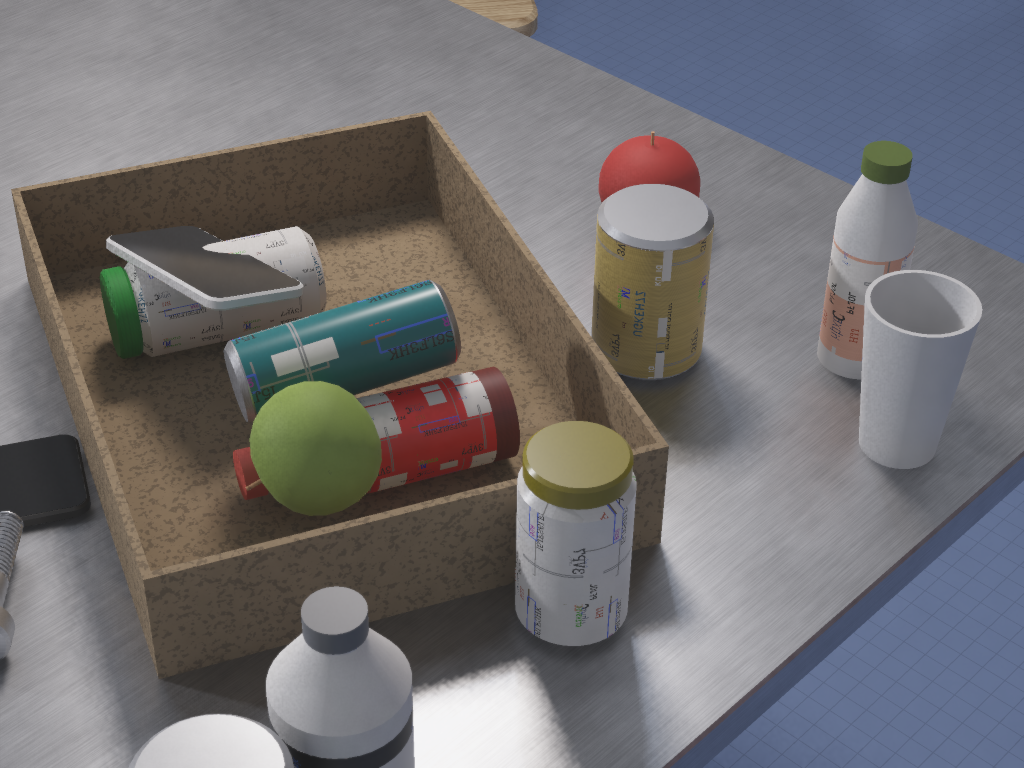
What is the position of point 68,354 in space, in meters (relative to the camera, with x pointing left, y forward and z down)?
(0.265, 1.096, -0.018)

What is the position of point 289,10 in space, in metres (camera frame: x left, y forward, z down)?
(0.195, 1.608, -0.327)

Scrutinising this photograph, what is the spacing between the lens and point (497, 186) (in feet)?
4.55

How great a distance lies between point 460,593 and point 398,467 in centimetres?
8.8

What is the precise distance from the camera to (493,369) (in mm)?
1117

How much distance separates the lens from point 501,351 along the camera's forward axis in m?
1.22

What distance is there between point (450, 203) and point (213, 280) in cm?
23.2

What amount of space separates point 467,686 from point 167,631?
0.16 meters

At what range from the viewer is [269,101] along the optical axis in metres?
1.48

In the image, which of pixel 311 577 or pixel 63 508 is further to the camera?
pixel 63 508

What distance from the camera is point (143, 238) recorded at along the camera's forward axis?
47.60 inches

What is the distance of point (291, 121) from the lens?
145.9 centimetres

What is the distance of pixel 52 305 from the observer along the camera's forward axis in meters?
1.14

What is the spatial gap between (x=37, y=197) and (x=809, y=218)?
55.3cm

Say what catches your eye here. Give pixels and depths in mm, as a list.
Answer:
- cup (912, 362): 1077 mm
- phone (204, 268): 1162 mm

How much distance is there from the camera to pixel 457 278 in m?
1.29

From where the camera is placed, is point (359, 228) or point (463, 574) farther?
point (359, 228)
